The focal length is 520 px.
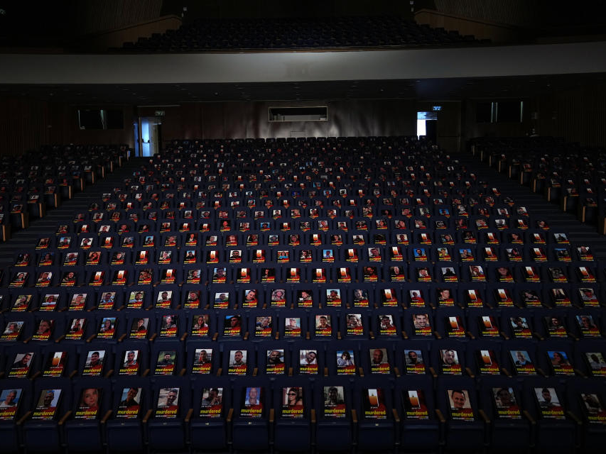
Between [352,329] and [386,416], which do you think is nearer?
[386,416]

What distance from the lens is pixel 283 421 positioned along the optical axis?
3603 millimetres

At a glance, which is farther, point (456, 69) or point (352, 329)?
point (456, 69)

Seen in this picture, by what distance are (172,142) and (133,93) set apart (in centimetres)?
150

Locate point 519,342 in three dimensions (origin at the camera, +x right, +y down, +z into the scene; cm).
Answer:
(177, 95, 426)

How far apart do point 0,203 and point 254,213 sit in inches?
165

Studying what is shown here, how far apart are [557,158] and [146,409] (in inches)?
375

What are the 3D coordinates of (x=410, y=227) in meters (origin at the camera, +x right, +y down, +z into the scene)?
(1.43, 0.00, 6.94)

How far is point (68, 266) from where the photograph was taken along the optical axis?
19.2ft

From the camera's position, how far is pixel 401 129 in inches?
612

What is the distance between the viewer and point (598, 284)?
5451 millimetres

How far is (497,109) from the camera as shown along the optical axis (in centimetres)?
1554

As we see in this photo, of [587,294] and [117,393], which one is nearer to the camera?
[117,393]

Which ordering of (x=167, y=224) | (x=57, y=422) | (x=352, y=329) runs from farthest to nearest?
(x=167, y=224) > (x=352, y=329) > (x=57, y=422)

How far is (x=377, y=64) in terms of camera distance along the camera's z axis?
1088 cm

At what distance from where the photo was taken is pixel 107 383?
3.84 m

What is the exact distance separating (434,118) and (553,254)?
10.4m

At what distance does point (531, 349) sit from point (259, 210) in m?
4.18

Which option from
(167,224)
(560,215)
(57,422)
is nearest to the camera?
(57,422)

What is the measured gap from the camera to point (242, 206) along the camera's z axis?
314 inches

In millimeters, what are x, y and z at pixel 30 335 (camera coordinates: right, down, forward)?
(-2487, 994, 4640)

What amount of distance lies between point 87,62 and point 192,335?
825 centimetres

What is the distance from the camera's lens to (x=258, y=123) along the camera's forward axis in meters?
15.4
